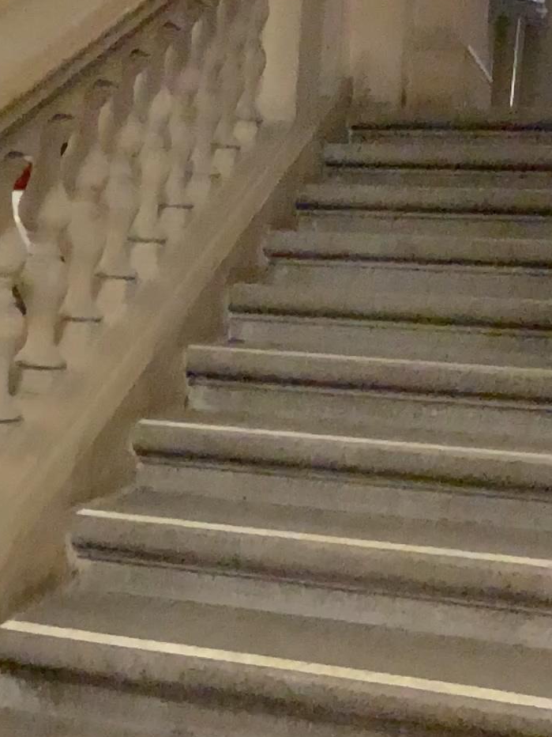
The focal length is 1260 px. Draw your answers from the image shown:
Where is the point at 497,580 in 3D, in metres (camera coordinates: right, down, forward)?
(0.42, 0.40, 2.38)

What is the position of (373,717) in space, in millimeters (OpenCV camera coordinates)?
(166, 593, 2113)

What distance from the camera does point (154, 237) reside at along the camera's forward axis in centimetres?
329

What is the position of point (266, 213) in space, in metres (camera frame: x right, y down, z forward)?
(-0.03, -0.48, 3.94)

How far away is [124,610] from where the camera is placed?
2427 mm

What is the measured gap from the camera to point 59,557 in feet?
8.36

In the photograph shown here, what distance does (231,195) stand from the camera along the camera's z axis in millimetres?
3754

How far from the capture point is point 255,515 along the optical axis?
2.62 metres

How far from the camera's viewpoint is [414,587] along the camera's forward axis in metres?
2.43

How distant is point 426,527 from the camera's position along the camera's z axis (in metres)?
2.53

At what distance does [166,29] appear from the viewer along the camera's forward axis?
323cm

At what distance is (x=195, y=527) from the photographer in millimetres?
2554
